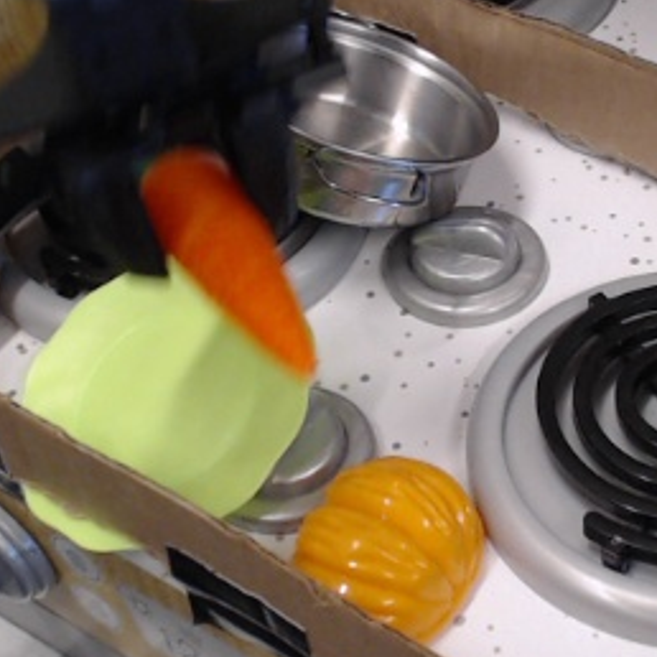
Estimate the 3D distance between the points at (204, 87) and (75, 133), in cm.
3.5
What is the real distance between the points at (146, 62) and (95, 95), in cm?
1.5
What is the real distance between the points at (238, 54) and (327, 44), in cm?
2.9
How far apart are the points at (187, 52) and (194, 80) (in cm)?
0.9
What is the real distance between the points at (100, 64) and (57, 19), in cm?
1.7
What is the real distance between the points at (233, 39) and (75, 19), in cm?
4.5
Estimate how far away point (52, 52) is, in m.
0.39
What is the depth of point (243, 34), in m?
0.39
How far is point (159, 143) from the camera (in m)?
0.40
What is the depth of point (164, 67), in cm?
37.5
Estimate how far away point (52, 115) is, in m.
0.38
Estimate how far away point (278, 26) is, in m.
0.39
